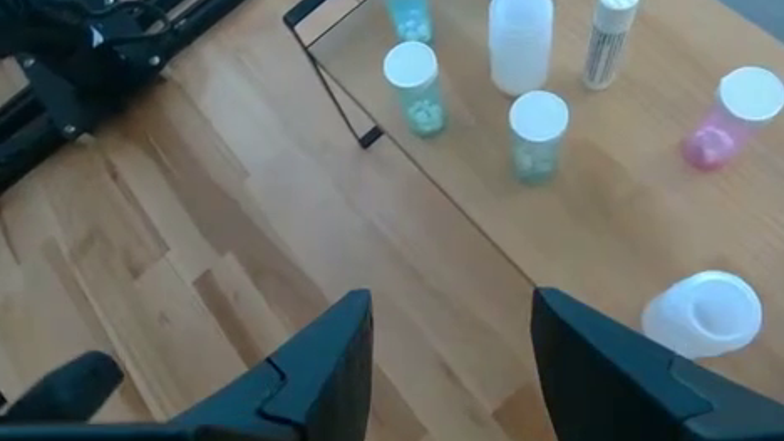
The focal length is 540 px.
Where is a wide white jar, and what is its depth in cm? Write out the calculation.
Location: (709, 317)
Opposite edges: (689, 277), (713, 355)
Size in pixels = sqrt((713 - 689)^2 + (355 - 277)^2) = 82 px
Real size ≈ 3.2 cm
Distance from the camera = focal length * real size / size in pixels = 540 * 3.2 / 82 = 21.1 cm
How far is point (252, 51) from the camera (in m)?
0.553
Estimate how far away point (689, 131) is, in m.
0.296
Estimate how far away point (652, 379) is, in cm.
6.8
